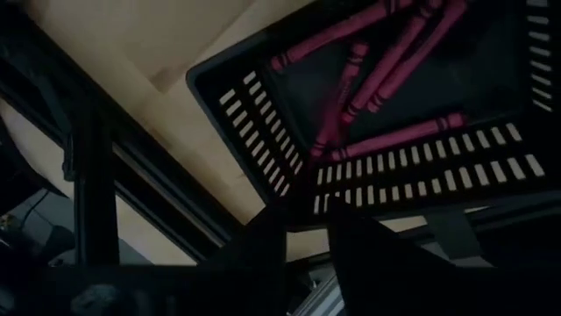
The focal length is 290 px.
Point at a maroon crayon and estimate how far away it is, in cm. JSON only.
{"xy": [359, 49], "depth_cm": 15.2}
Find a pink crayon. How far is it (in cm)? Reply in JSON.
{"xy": [433, 126], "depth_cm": 16.6}
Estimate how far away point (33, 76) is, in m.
0.20
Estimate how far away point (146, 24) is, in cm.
18.0
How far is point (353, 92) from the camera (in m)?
0.17
